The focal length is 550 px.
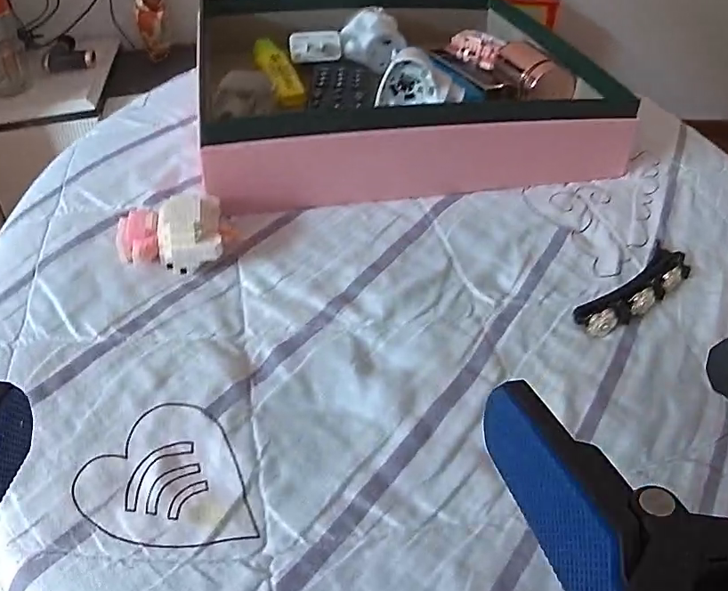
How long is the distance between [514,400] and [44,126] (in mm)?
1114

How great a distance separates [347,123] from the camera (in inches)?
10.73

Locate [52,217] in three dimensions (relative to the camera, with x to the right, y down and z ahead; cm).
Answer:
(-17.9, -4.2, 27.8)

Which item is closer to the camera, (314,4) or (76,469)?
(76,469)

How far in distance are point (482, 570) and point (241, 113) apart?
29.0 cm

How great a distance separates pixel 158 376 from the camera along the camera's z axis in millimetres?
213

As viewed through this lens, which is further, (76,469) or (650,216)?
(650,216)

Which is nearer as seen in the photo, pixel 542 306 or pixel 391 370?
pixel 391 370

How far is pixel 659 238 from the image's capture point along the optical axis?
0.303 metres

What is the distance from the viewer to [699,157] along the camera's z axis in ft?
1.237

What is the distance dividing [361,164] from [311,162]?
0.028 meters

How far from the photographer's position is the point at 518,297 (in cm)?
26.4

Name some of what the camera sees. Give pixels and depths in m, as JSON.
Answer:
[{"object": "pink box", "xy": [418, 158], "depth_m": 0.297}]

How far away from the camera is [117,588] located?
152 mm

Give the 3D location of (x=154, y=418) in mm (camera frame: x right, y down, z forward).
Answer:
(-80, 50, 200)

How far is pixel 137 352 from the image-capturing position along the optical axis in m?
0.221

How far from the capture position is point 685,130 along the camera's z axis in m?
0.407

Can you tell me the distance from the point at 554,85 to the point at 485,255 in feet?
0.567
